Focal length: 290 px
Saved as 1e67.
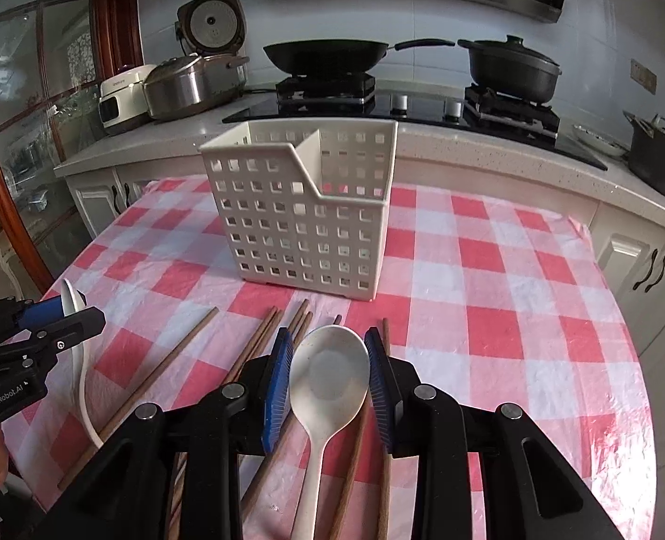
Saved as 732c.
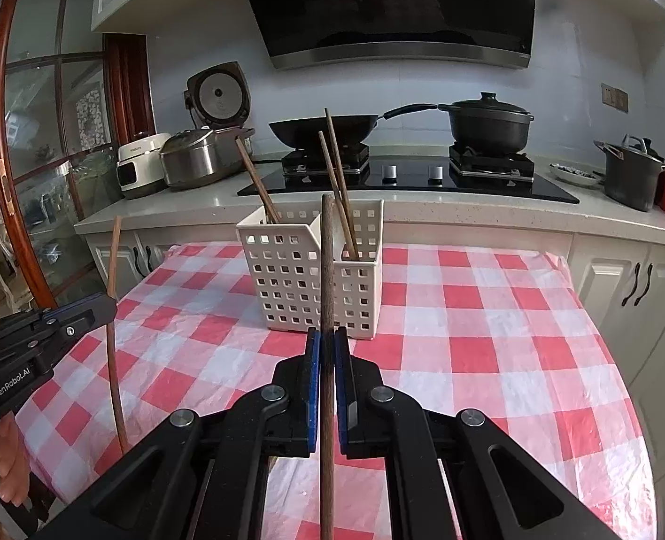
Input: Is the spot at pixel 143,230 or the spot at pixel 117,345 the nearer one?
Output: The spot at pixel 117,345.
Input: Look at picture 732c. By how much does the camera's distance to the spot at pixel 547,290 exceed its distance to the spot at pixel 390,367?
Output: 2.9 inches.
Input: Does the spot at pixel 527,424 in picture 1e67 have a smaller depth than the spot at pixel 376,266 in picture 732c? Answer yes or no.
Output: Yes.
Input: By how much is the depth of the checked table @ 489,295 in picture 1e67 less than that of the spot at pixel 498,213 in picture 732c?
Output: 7.4 inches.
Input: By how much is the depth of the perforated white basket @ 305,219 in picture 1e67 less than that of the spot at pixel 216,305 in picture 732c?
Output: 8.1 inches.
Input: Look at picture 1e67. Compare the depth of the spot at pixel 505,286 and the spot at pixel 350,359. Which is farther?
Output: The spot at pixel 505,286.
